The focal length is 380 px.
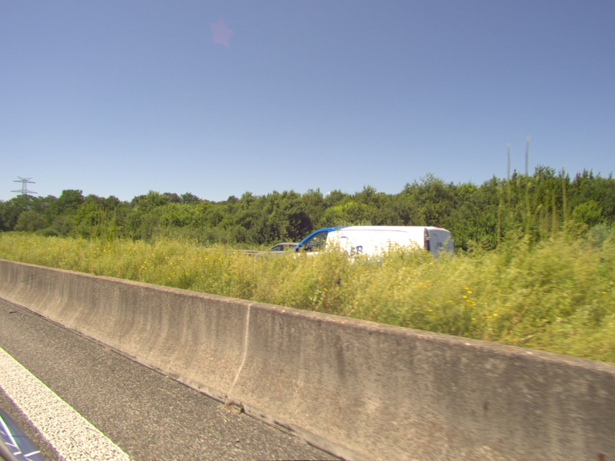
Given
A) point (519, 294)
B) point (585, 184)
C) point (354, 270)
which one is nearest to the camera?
point (519, 294)

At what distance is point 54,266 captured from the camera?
7.78 m

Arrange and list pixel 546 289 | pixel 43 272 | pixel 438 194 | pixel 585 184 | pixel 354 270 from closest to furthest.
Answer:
pixel 546 289
pixel 354 270
pixel 43 272
pixel 585 184
pixel 438 194

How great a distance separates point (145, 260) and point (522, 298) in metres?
5.72

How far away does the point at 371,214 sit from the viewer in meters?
46.5

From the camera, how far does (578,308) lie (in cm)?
244

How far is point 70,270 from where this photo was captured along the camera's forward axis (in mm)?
7117

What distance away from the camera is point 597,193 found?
47.2m

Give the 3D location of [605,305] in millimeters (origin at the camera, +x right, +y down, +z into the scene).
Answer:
(1887, 460, 2441)

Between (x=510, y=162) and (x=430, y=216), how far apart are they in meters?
51.4

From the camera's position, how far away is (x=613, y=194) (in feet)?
154

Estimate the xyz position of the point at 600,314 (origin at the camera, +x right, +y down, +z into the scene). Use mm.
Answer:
(1956, 543, 2567)

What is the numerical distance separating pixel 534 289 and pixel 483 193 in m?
55.7

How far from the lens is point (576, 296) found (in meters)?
2.77

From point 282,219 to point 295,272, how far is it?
7297 cm

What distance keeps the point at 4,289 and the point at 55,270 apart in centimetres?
321

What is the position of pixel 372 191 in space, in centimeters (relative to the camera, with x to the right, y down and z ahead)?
(1310, -759, 7699)

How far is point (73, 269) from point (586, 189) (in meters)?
56.4

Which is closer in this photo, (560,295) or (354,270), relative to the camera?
(560,295)

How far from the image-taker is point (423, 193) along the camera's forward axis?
59.3m

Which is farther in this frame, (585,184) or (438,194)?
(438,194)

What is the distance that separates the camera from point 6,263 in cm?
952

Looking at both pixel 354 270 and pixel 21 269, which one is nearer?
pixel 354 270
